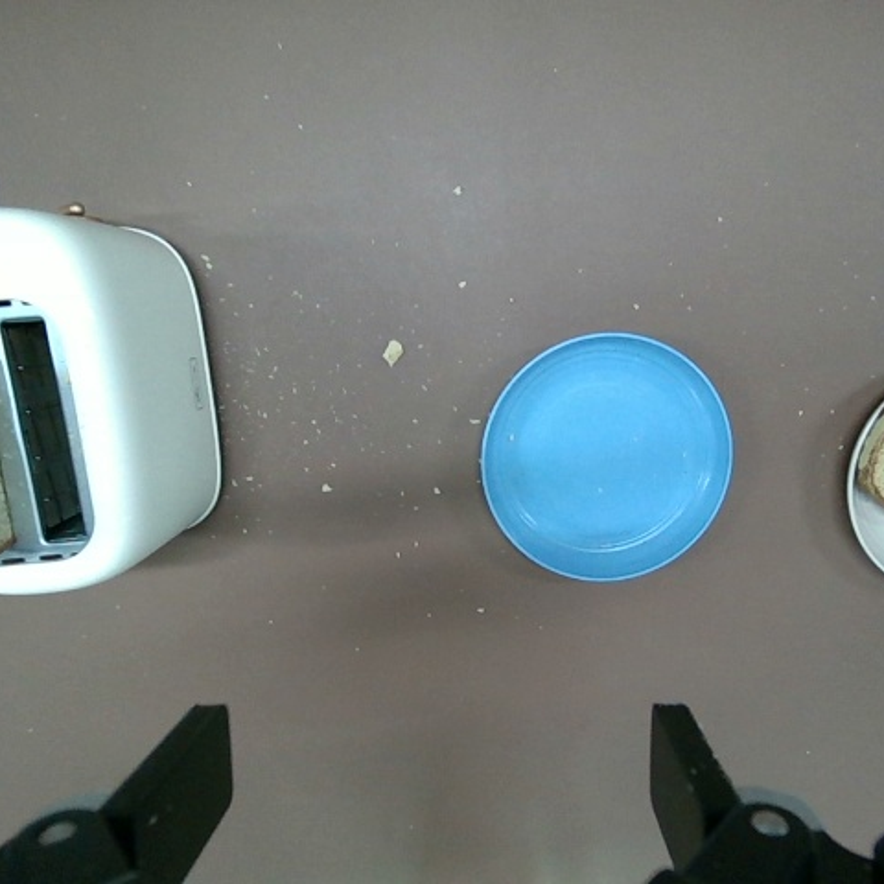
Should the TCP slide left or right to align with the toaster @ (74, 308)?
left
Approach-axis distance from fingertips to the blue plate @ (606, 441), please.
41.9 cm
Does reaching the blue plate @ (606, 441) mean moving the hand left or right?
right
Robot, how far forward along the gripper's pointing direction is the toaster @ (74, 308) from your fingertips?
24.1 cm
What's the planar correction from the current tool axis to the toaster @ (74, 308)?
left by 22.1 cm / up by 12.1 cm
